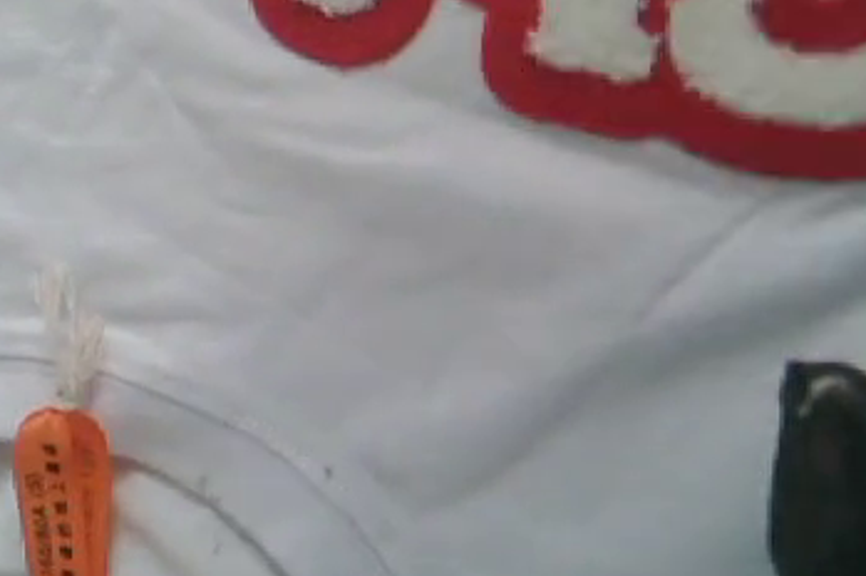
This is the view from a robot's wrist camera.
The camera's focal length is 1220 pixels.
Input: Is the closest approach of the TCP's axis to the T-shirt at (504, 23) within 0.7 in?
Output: no
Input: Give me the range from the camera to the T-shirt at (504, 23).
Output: 9.4 in
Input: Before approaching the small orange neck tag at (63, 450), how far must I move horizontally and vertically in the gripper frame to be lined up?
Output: 2.3 in to the left / 3.0 in down
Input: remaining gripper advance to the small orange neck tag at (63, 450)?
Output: 4.3 in
